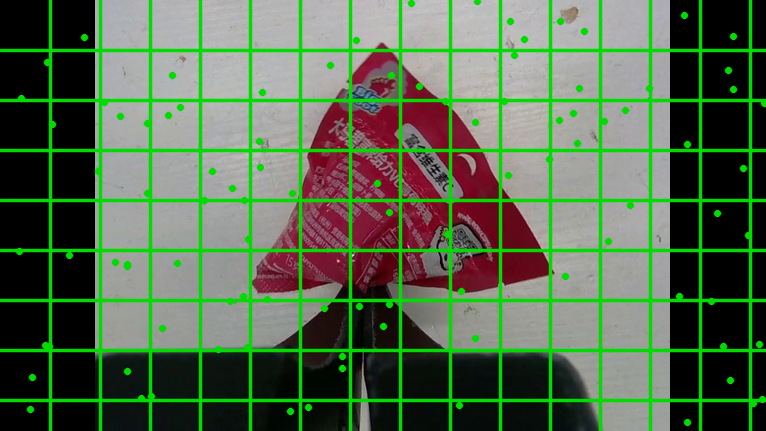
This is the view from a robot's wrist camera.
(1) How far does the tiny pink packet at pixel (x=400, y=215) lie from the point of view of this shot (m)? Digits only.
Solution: 0.119
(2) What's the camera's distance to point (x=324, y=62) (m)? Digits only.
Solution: 0.135
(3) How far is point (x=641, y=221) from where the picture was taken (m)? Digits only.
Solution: 0.143
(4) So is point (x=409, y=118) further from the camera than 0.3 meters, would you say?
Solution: nope
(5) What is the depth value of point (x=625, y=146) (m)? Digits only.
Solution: 0.138
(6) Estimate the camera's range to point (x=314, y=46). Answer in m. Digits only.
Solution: 0.134
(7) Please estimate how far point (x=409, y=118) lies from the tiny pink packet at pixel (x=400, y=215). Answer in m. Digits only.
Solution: 0.034
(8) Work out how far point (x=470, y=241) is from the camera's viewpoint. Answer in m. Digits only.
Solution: 0.123
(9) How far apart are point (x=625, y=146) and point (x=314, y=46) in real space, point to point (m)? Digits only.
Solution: 0.128
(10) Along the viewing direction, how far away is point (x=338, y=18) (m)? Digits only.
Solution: 0.131
